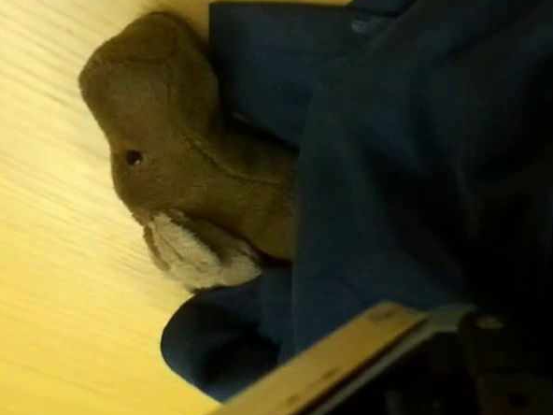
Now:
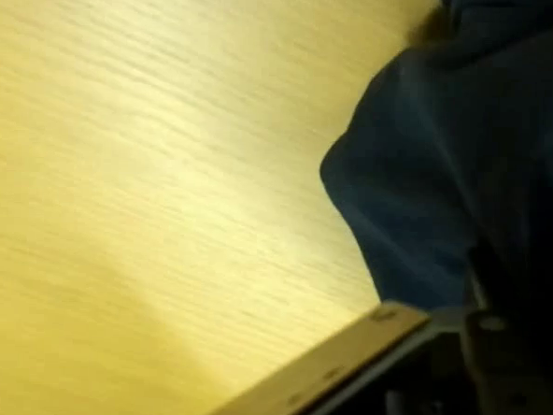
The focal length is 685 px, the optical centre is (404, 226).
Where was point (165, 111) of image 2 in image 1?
out of view
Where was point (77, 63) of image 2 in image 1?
out of view
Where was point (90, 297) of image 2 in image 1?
out of view
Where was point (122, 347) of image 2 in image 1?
out of view
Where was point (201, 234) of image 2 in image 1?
out of view
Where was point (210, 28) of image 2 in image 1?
out of view
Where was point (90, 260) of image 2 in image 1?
out of view
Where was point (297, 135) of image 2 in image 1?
out of view
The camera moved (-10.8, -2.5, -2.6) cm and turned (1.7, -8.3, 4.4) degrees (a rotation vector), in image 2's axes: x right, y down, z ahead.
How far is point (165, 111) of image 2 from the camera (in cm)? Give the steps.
In image 1: out of view, so can't triangulate
Depth by eye ≈ 29.4 cm
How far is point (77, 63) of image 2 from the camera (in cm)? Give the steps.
In image 1: out of view, so can't triangulate
Depth by eye ≈ 28.2 cm
